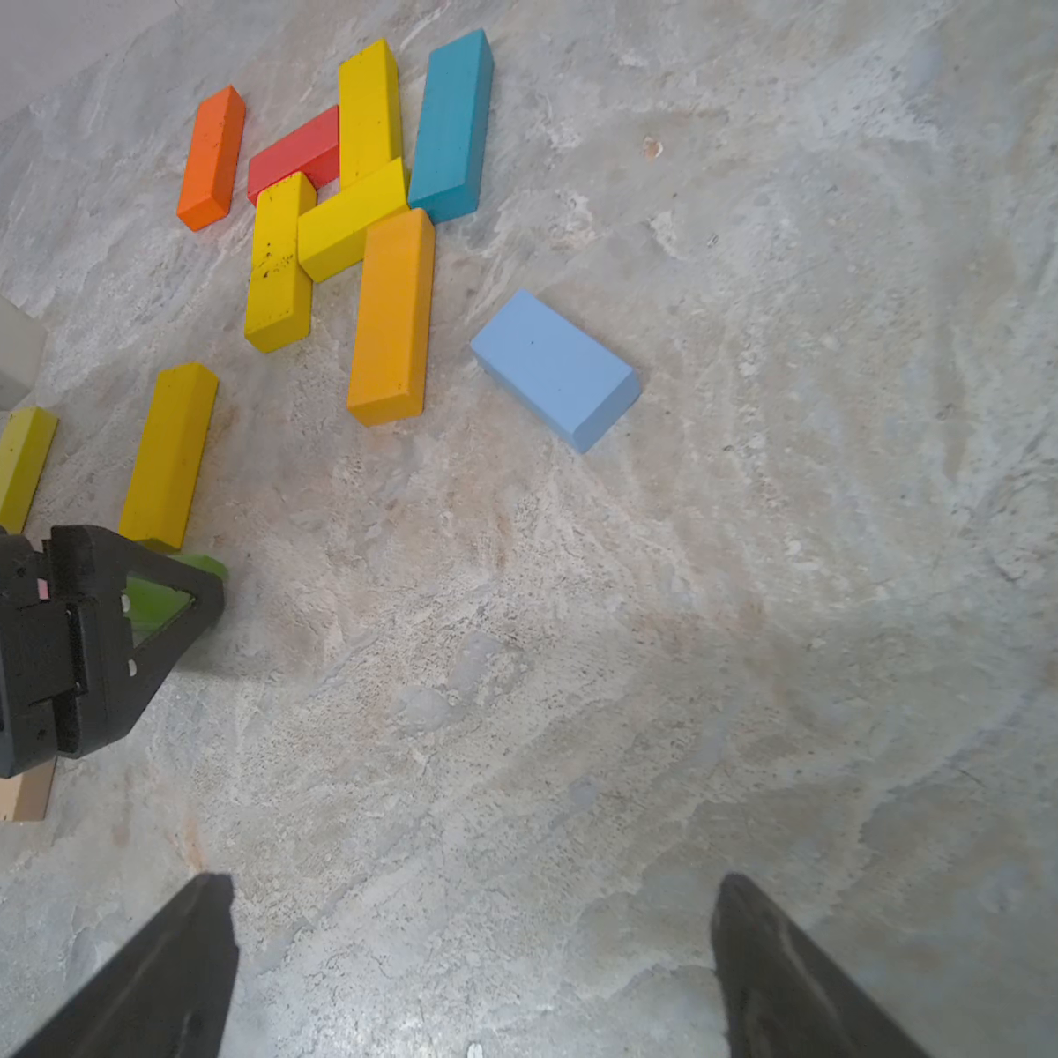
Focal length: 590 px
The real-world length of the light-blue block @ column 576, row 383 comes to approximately 6.0 cm.
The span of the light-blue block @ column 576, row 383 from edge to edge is 3.0 cm.
